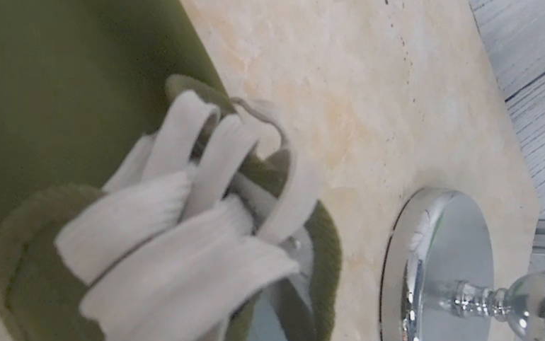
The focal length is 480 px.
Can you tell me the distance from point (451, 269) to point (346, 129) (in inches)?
5.30

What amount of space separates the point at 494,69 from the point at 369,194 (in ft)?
0.893

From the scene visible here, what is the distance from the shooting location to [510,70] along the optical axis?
0.529 meters

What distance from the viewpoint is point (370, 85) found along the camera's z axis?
0.324m

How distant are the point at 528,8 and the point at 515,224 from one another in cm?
21.4

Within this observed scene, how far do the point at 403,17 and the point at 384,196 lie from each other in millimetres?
115

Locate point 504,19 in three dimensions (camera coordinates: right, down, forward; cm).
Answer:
(19.2, -12.2, 48.8)

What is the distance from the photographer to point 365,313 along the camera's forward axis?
318mm

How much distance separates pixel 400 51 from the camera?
0.357 metres

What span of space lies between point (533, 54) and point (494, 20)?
0.180ft

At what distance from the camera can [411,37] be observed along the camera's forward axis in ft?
1.214

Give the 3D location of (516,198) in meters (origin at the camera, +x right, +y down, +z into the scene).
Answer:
(0.246, 0.030, 0.585)

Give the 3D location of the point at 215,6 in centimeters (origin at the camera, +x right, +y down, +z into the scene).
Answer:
(-2.7, -6.6, 21.1)

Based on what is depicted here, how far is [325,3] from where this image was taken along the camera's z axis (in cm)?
28.2

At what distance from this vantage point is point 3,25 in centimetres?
8.9

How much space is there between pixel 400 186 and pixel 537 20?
0.227m

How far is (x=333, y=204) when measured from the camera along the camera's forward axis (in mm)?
287

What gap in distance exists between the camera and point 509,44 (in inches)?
19.96
